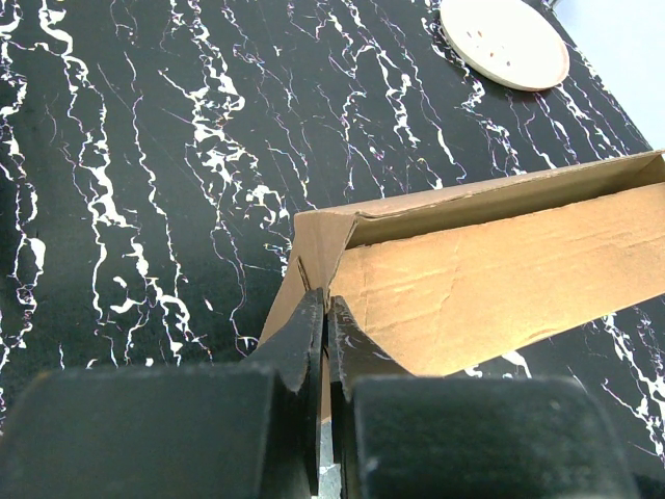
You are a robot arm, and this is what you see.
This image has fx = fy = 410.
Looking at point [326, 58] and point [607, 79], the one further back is point [607, 79].
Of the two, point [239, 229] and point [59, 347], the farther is point [239, 229].
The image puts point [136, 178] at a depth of 35 centimeters.
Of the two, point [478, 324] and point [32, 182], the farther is point [32, 182].
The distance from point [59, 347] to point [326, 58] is 40 centimeters.
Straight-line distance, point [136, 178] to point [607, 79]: 69 centimeters.
